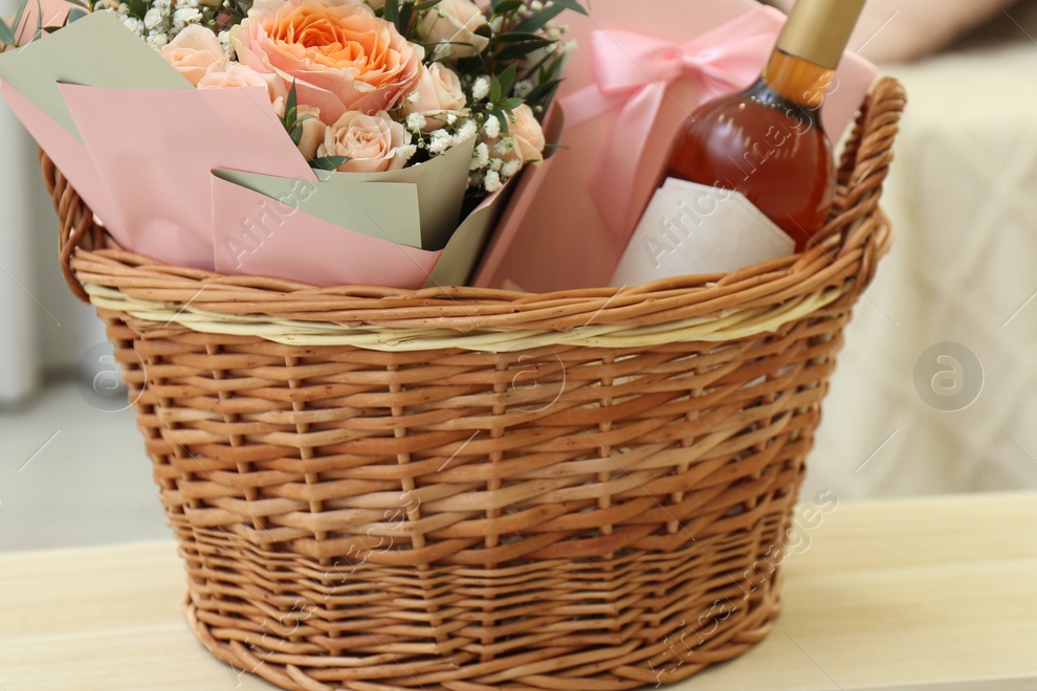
Give me the range from the camera to the wine bottle. Roughly is fine. Don't use digits.
Answer:
Nine hundred sixty millimetres.
What distance separates the gift basket at x=429, y=375 from the camera? Roughly is fine. Don't use digits.
Answer:
Eight hundred seventy-one millimetres.
Looking at this photo, what's the depth of the flower bouquet at x=287, y=73? Roughly is fine. Don't use digits.
Answer:
Eight hundred eighty-nine millimetres.
